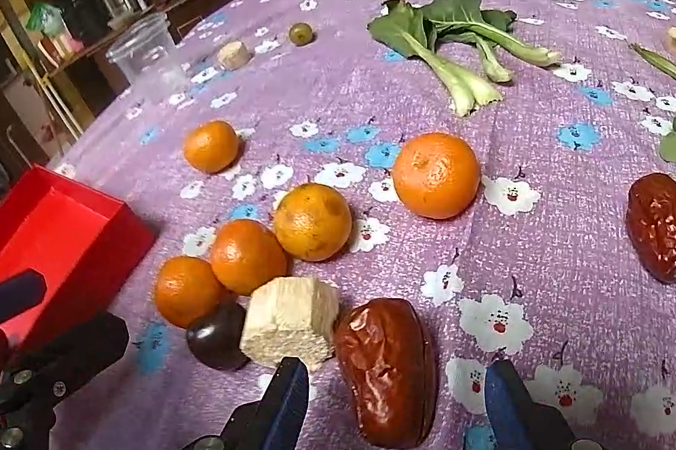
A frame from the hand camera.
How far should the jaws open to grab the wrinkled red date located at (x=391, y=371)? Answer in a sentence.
To grasp the wrinkled red date located at (x=391, y=371), the gripper must open about 1.2in.
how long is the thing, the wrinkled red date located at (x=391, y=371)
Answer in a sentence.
Physically, the wrinkled red date located at (x=391, y=371) is about 1.9in in length.
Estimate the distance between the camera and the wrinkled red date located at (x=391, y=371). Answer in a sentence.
The wrinkled red date located at (x=391, y=371) sits 4.6in from the camera.
